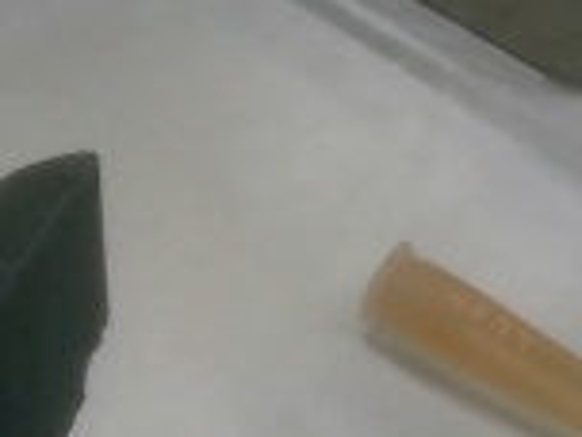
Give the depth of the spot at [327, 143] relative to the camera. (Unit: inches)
9.3 inches
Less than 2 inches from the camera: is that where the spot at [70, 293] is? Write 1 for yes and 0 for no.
0
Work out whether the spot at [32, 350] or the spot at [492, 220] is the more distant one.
The spot at [492, 220]
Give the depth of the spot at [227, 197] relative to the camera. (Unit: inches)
9.0 inches
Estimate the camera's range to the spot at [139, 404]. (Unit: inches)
7.7 inches
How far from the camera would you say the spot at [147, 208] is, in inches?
9.0 inches
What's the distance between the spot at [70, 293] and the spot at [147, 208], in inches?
5.6 inches
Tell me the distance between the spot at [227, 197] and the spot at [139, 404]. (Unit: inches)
2.4 inches
